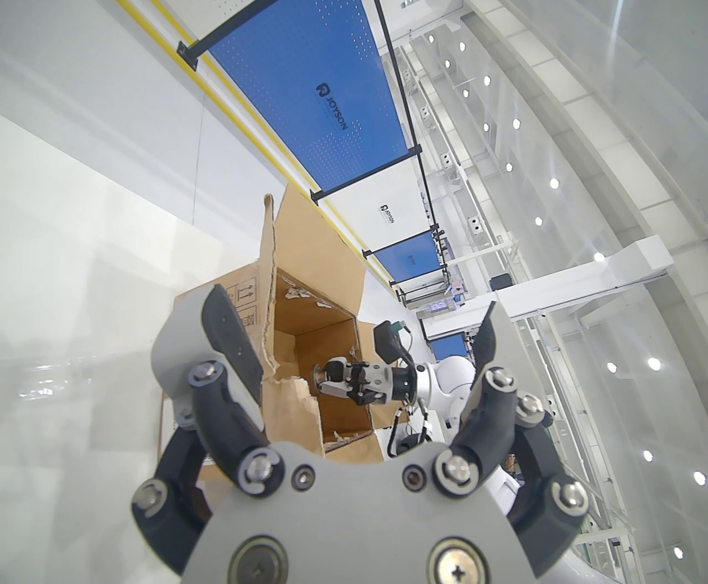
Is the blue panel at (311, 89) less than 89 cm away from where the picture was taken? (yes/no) no
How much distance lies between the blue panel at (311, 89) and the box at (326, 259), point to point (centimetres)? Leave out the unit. 190.2
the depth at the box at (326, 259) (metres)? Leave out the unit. 0.465
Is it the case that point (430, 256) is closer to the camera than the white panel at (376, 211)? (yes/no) no
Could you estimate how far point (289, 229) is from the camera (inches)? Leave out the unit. 14.7
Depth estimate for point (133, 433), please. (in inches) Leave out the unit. 11.2
